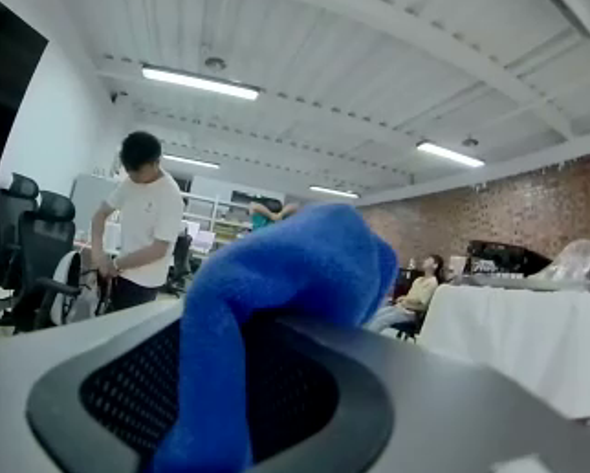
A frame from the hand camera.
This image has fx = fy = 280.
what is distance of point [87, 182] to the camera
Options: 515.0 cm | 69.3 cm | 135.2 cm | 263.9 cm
263.9 cm
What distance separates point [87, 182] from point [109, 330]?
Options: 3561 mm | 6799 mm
3561 mm
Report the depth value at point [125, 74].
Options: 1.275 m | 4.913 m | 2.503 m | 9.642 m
2.503 m
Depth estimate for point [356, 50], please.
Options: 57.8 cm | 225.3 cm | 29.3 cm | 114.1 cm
225.3 cm
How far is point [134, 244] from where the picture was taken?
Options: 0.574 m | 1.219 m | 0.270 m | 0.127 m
1.219 m
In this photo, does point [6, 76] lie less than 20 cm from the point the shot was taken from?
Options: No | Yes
No
